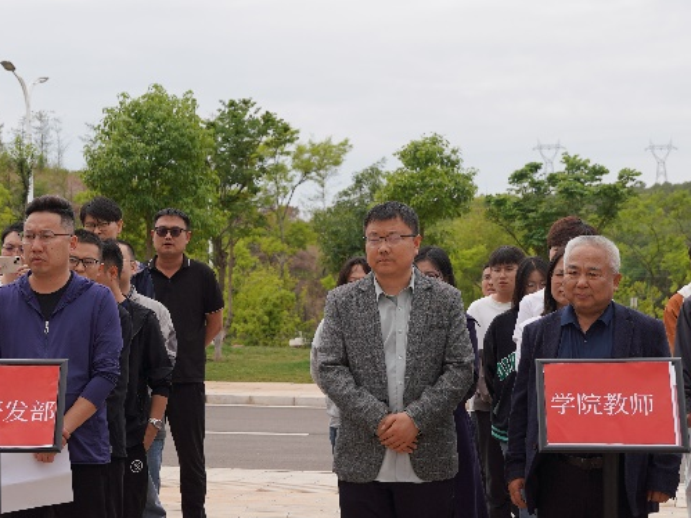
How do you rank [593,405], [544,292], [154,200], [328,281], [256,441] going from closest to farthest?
[593,405] < [544,292] < [256,441] < [154,200] < [328,281]

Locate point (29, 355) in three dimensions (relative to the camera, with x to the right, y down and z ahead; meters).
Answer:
(-1.23, 0.37, 5.15)

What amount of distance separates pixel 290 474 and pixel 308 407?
7.15 m

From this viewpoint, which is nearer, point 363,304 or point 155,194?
point 363,304

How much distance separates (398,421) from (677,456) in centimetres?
103

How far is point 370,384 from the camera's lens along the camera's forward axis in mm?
5251

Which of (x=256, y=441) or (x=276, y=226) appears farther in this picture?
(x=276, y=226)

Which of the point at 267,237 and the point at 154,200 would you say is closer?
the point at 154,200

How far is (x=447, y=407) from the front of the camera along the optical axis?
5.09 meters

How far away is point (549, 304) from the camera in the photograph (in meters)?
6.13

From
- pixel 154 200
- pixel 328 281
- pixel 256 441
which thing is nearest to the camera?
pixel 256 441

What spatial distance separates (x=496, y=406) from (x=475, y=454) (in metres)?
0.95

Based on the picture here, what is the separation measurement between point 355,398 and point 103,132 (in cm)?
2331

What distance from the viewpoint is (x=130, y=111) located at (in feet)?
88.7

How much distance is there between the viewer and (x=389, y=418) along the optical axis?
16.5 feet

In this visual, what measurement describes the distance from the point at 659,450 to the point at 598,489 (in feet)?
1.97

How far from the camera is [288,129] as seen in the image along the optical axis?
30203 mm

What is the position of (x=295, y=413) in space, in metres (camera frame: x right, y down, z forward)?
(-0.71, 2.21, 19.02)

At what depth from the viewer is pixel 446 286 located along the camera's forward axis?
5420 millimetres

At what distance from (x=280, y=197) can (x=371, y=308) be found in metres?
31.2

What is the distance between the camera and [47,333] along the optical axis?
16.9 ft

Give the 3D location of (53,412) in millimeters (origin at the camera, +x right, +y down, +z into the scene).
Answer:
(-1007, 527, 4571)

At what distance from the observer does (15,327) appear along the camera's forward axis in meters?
5.17
